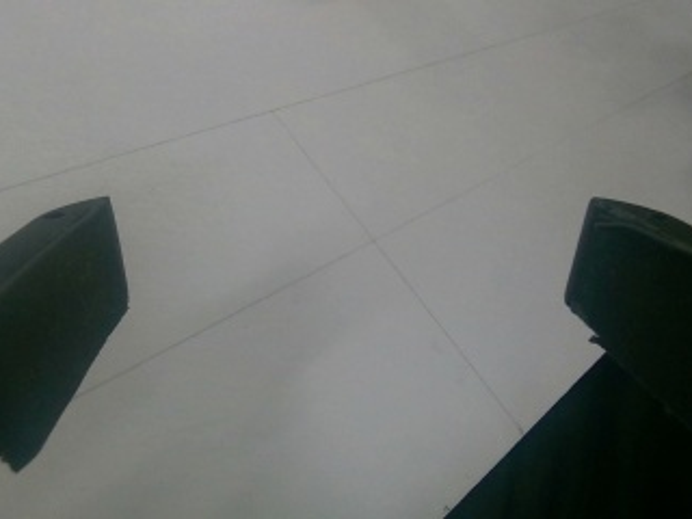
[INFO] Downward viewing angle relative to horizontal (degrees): 54 deg
